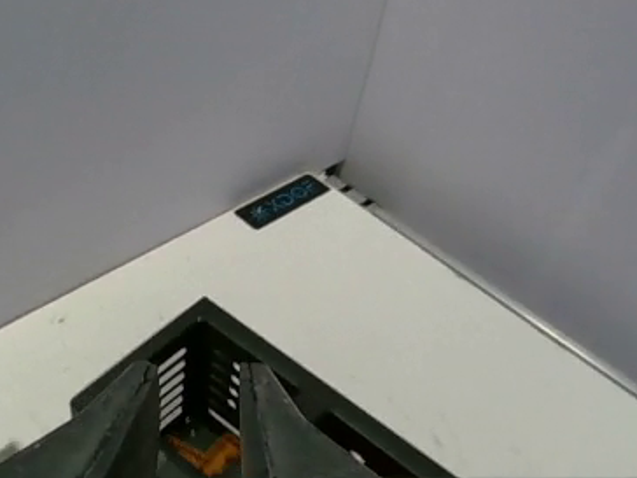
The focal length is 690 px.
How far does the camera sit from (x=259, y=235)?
2.155 feet

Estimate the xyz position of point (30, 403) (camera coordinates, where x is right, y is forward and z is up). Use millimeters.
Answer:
(-211, 474, -120)

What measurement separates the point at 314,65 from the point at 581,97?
0.23 meters

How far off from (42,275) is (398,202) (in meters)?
0.39

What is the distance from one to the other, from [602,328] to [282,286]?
29.5cm

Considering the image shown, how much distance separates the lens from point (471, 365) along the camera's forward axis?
58.6cm

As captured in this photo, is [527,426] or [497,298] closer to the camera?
[527,426]

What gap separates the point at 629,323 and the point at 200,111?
415 millimetres

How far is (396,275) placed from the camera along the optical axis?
0.65 m

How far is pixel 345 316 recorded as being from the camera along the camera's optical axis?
60.1 centimetres

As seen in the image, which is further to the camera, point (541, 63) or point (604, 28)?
point (541, 63)

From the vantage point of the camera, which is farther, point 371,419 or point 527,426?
point 527,426

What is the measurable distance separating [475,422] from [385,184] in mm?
304

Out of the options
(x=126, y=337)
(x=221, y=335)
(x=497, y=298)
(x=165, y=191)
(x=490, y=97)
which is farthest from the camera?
(x=497, y=298)

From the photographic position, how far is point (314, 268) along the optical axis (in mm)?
637

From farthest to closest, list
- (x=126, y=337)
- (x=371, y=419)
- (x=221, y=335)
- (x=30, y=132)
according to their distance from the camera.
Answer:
(x=126, y=337) > (x=30, y=132) > (x=221, y=335) > (x=371, y=419)

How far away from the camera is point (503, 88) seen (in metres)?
0.63

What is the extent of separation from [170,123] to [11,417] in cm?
25.5

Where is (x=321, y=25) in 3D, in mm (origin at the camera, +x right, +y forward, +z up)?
(0, 622, 185)

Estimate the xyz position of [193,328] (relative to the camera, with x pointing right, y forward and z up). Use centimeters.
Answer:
(-7.4, 39.6, -5.2)

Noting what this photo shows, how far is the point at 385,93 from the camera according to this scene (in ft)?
2.36

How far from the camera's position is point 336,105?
71.8 centimetres

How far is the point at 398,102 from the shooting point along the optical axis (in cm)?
71.4
